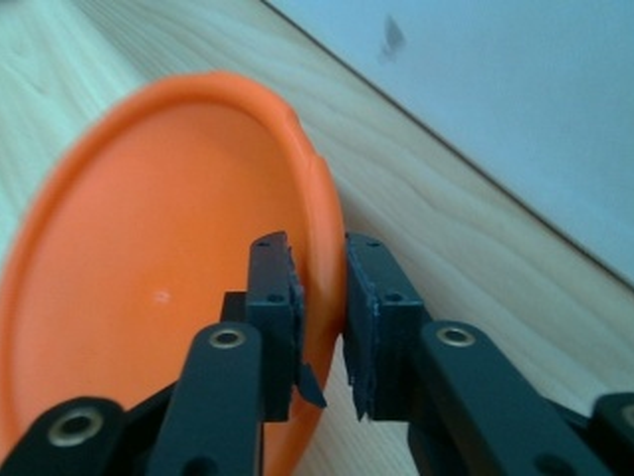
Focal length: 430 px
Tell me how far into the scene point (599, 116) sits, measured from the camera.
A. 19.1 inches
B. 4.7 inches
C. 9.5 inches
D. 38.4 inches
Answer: B
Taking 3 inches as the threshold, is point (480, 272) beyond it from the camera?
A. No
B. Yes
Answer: B
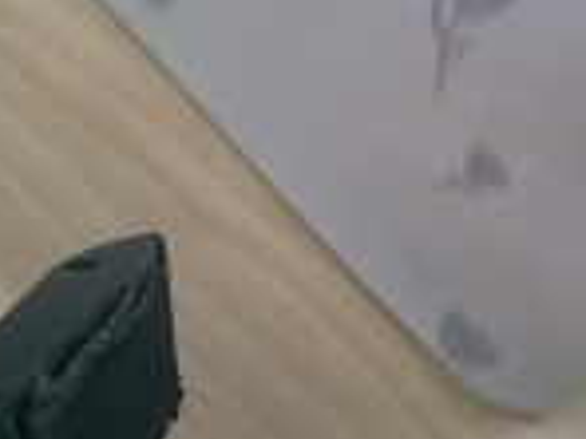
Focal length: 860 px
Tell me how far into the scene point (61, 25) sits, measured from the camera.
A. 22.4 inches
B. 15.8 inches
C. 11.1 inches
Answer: C
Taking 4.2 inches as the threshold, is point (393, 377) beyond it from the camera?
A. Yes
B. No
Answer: A
